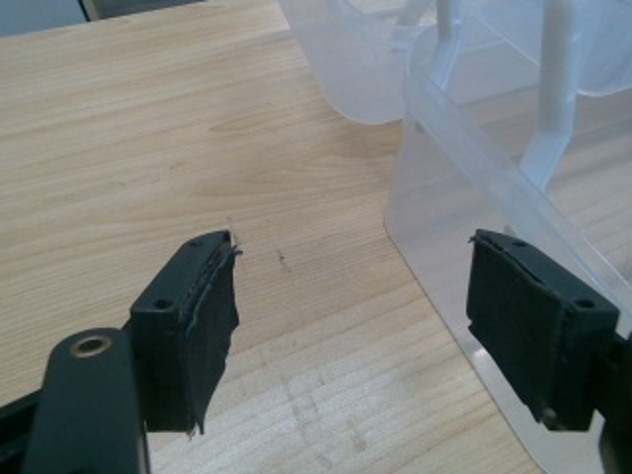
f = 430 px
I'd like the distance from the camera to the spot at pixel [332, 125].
0.304 meters.

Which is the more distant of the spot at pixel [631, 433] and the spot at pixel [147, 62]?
The spot at pixel [147, 62].

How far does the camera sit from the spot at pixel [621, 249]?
0.246 meters.

